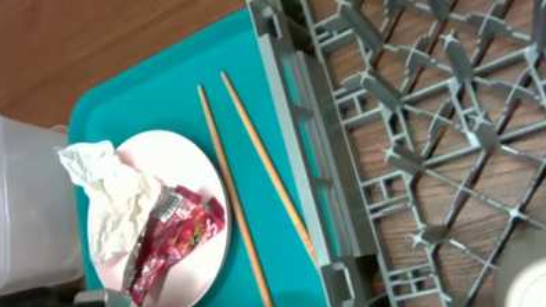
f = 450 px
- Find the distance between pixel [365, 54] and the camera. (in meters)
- 0.364 m.
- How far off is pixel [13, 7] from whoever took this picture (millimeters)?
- 659 mm.
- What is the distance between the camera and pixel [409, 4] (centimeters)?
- 35.2 cm.
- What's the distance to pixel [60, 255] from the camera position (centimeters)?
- 48.9 cm.
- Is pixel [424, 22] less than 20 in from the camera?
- Yep.
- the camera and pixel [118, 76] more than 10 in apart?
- Yep.
